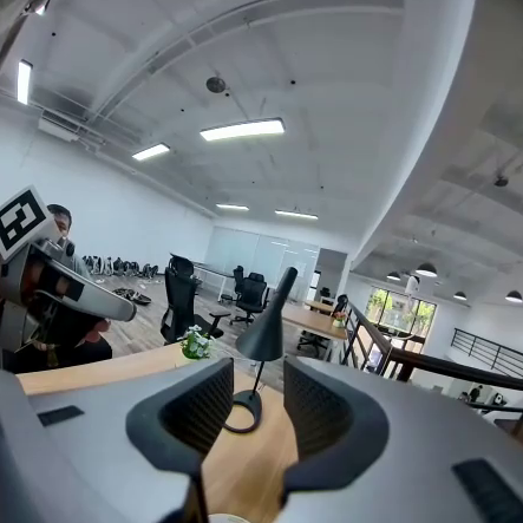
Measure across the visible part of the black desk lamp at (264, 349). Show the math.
Real span ≈ 12.9 cm
Edge pixels: (235, 344), (283, 353)
Apparent span = √((283 − 235)² + (353 − 344)²) = 49 px
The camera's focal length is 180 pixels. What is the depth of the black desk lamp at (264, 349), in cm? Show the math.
Depth = focal length × real span ÷ apparent span = 180 × 12.9 ÷ 49 = 47.4 cm
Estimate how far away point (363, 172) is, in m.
2.891
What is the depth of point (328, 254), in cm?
534.5
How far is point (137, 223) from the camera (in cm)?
445.5
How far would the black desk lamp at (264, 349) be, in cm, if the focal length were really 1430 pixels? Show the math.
Depth = focal length × real span ÷ apparent span = 1430 × 12.9 ÷ 49 = 376.5 cm
